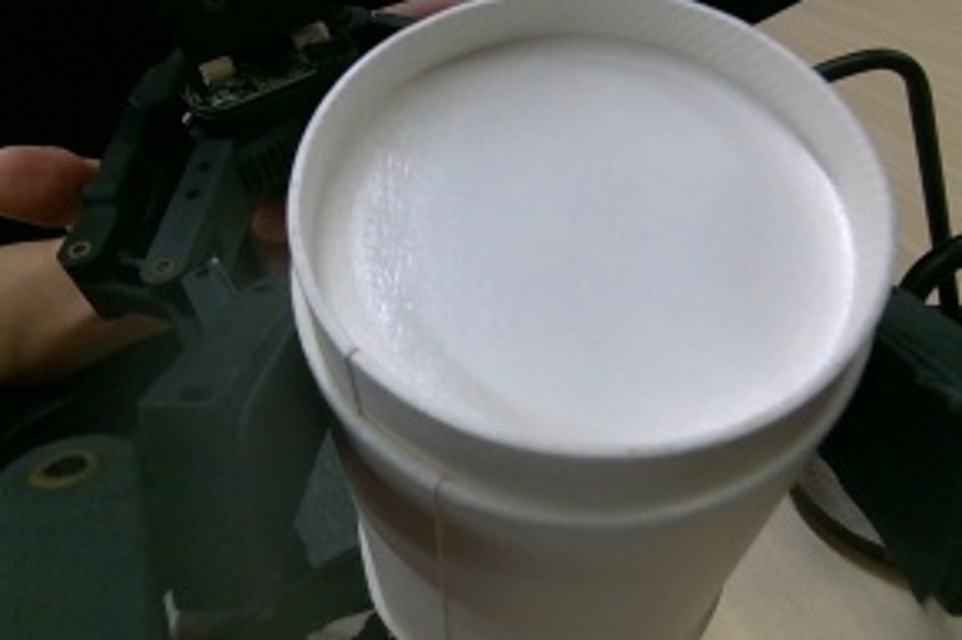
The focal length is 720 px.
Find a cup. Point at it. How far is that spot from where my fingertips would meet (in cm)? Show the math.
Where the fingertips would meet: pixel (556, 309), depth ~ 11.2 cm
Cup: pixel (578, 233), depth ~ 7.4 cm
Forward = object depth - fingertip depth = 7.4 - 11.2 = -3.8 cm
Right of the fingertips ~ -0.1 cm
Down from the fingertips ~ -1.0 cm
Total distance = sqrt(forward**2 + right**2 + down**2) = sqrt((-3.8)**2 + (-0.1)**2 + (-1.0)**2) = 3.9 cm
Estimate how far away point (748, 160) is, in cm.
7.9
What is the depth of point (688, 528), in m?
0.065
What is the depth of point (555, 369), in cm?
6.6
